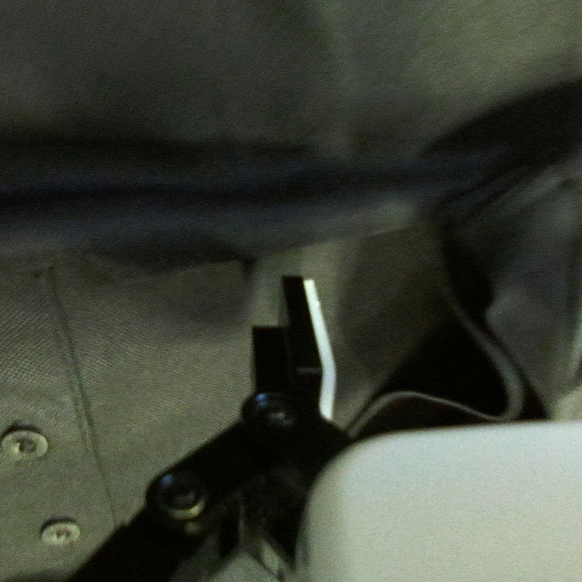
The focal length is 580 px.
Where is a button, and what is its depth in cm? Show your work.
Position in the image: (25, 445)
Edges: (0, 444), (47, 444)
Span in pixels = 47 − 0 = 47 px
Actual span ≈ 1.2 cm
Depth = focal length × actual span / span in pixels = 580 × 1.2 / 47 = 14.8 cm
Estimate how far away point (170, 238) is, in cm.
12.4
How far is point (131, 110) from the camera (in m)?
0.110
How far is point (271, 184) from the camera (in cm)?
12.9
